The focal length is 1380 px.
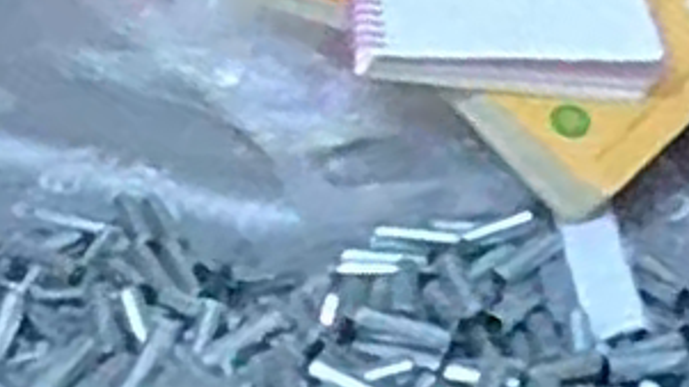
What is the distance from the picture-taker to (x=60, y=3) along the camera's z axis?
2.579ft

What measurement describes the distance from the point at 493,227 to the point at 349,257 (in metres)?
0.069

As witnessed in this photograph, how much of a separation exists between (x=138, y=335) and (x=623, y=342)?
0.199 meters

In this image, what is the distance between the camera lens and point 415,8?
2.186 ft

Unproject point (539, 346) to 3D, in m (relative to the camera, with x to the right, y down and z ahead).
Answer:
(0.079, 0.063, 0.564)

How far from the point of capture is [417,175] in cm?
67.4

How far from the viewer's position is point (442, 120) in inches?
27.46

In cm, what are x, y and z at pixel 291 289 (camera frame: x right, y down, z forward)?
(-2.3, 4.2, 62.6)

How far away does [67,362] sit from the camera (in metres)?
0.574

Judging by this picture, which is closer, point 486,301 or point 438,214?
point 486,301

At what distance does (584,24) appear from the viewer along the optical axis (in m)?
0.668

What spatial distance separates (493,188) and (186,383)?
0.191 m

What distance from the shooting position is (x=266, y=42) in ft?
2.476

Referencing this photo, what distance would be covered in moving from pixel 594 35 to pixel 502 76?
0.178 feet

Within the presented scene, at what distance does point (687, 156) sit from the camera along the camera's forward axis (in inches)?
28.08

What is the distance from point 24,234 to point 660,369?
0.293 metres

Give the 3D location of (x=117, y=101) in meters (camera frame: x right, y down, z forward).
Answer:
(-0.118, -0.048, 0.743)

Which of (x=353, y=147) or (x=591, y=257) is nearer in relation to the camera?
(x=591, y=257)

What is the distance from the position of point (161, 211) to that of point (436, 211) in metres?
0.130

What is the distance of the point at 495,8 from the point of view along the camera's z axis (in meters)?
0.670
